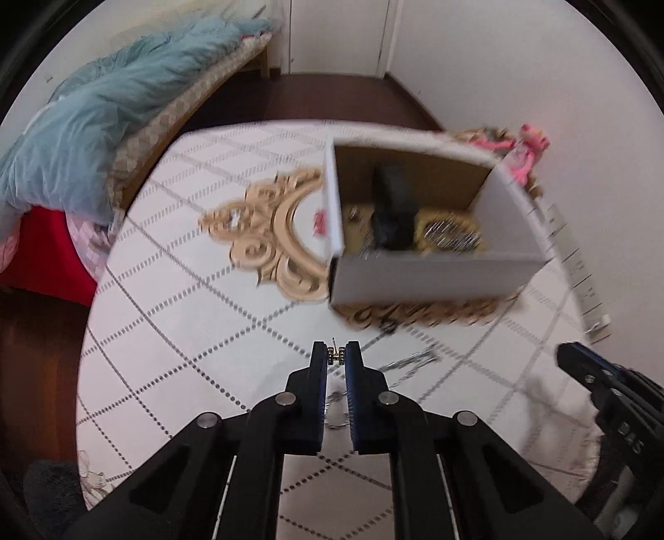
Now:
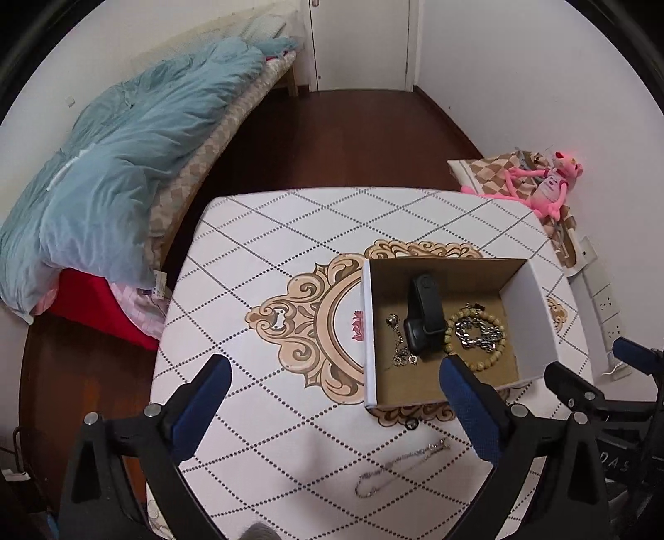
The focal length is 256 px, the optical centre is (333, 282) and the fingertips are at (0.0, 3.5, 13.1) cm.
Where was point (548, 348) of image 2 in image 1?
[527, 239]
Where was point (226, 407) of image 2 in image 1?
[166, 315]
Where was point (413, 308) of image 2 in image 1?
[380, 202]
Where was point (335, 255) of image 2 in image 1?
[297, 165]
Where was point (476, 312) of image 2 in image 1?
[447, 217]
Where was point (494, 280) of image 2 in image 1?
[463, 191]
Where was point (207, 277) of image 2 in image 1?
[163, 191]
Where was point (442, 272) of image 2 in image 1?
[409, 170]
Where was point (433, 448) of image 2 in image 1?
[420, 359]
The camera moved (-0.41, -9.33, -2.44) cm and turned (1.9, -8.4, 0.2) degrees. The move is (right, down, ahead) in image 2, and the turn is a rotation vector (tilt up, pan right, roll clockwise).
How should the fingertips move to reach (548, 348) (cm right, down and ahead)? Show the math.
Match in image 1: (527, 239)
Lens distortion: too large to triangulate
Estimated depth ≈ 17.1 cm
Right of the camera ≈ 20.2 cm
Down from the camera ≈ 6.2 cm
Offset = (right, down, depth) - fingertips = (20.2, 6.2, 17.1) - (0.0, 3.5, 13.1) = (20.2, 2.7, 4.0) cm
Would closing now pinch that exact spot? no
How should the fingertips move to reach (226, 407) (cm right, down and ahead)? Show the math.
Match in image 1: (166, 315)
Lens distortion: too large to triangulate
Estimated depth ≈ 22.0 cm
Right of the camera ≈ -10.8 cm
Down from the camera ≈ 12.7 cm
Offset = (right, down, depth) - fingertips = (-10.8, 12.7, 22.0) - (0.0, 3.5, 13.1) = (-10.8, 9.2, 8.9) cm
Would closing now pinch that exact spot? no
